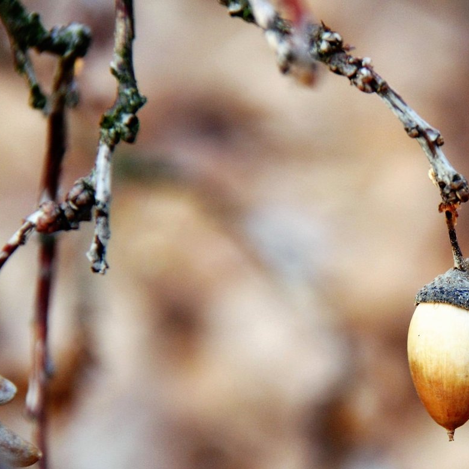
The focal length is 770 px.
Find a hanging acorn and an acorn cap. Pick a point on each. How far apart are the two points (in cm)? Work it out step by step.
Hanging acorn: pixel (452, 339), depth: about 13.1 cm
Acorn cap: pixel (458, 292), depth: about 13.5 cm
Offset across the image: about 0.8 cm
Depth offset = 13.5 - 13.1 = 0.4 cm
Distance = sqrt(offset across the image^2 + depth offset^2) = sqrt(0.8^2 + 0.4^2) = 0.9 cm
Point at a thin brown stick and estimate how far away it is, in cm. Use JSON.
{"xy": [32, 223], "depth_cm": 12.5}
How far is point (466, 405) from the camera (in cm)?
12.9
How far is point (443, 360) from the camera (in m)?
0.129
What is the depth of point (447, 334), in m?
0.132
